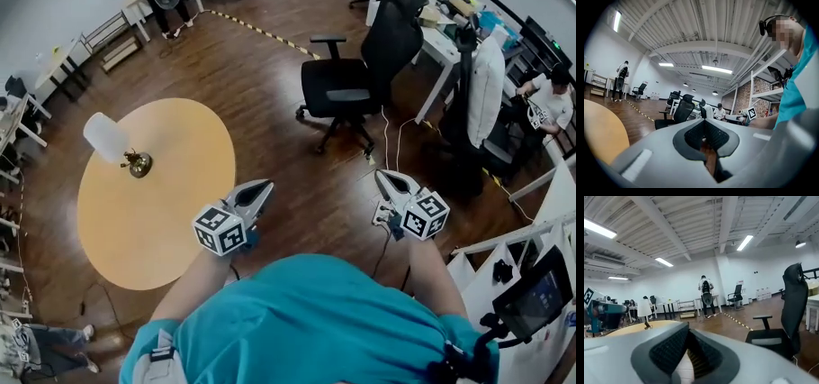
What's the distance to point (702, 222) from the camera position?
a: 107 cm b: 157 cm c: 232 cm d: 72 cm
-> c
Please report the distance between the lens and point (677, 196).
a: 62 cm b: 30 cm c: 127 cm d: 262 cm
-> c
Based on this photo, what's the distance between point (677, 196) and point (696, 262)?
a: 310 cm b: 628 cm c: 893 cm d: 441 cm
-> a
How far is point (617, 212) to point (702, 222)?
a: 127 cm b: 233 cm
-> b
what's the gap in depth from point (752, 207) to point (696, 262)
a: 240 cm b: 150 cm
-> a
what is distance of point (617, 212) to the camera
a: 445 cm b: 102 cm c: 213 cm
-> b
